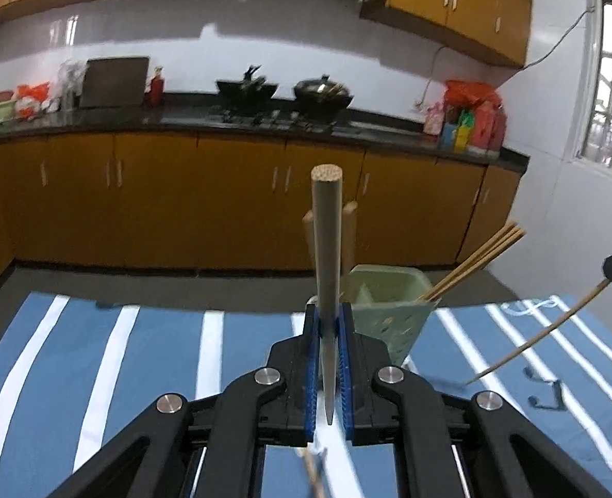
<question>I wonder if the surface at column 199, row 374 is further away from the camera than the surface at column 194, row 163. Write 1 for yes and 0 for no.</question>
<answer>0</answer>
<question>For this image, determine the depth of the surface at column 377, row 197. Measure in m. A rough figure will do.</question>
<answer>Roughly 1.6 meters.</answer>
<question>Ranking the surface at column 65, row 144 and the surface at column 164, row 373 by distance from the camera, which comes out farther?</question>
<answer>The surface at column 65, row 144.</answer>
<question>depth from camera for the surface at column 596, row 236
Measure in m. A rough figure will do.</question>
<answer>Roughly 1.2 meters.</answer>
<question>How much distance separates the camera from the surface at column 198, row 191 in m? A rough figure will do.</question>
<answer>Roughly 1.3 meters.</answer>
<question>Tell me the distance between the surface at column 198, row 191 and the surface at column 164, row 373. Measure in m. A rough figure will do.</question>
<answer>Roughly 1.1 meters.</answer>
